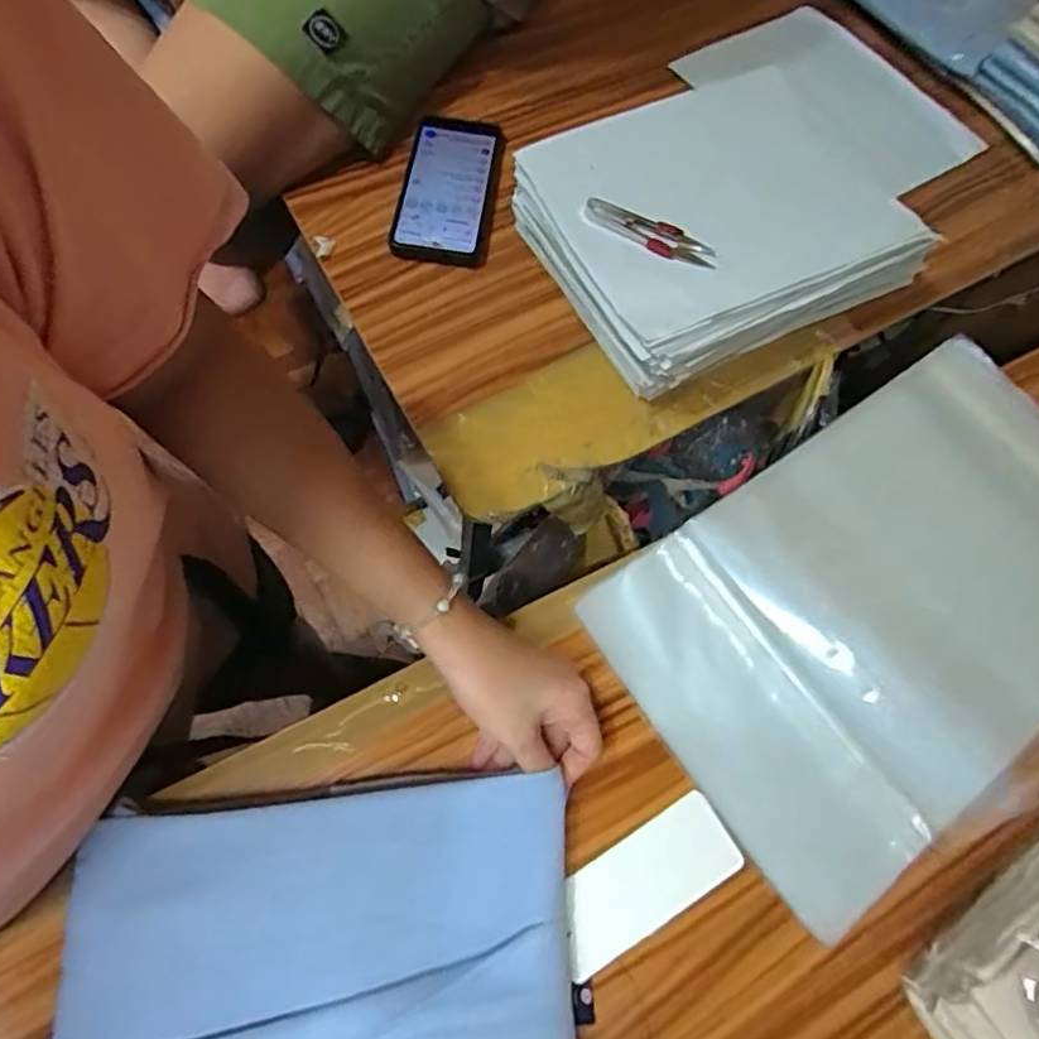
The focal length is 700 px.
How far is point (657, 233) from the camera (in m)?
0.519
